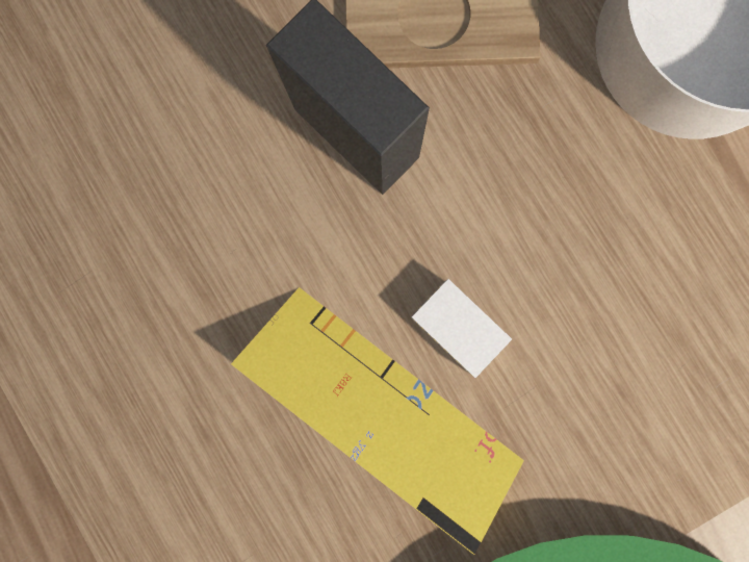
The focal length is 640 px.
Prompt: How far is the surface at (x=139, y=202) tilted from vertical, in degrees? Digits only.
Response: 90

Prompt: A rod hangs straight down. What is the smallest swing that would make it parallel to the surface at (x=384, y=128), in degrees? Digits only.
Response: 90

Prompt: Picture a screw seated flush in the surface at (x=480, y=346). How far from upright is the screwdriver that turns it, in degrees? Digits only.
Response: 0

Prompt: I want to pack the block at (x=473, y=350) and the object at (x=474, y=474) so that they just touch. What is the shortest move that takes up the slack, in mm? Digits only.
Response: 19

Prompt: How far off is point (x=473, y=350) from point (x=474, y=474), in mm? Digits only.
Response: 66

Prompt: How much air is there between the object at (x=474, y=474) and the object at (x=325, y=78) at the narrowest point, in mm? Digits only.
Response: 69

